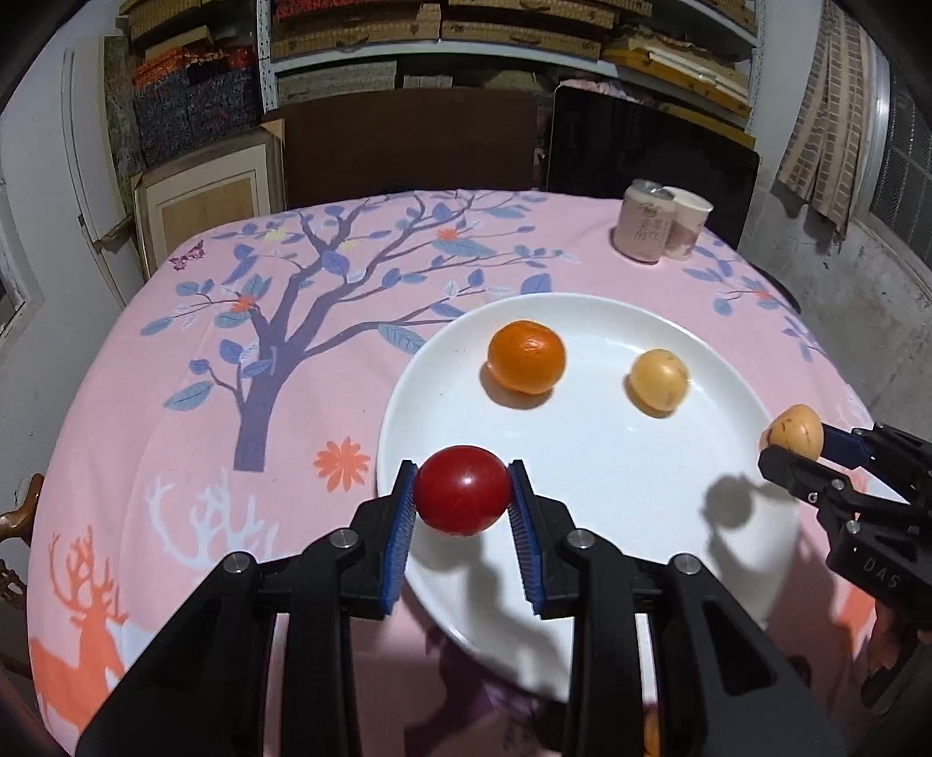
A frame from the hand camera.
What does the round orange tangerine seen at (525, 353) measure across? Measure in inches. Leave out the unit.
1.8

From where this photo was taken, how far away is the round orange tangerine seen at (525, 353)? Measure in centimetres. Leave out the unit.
19.7

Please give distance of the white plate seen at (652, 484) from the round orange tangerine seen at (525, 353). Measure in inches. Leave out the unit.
4.3

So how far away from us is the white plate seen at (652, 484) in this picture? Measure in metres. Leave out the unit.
0.185

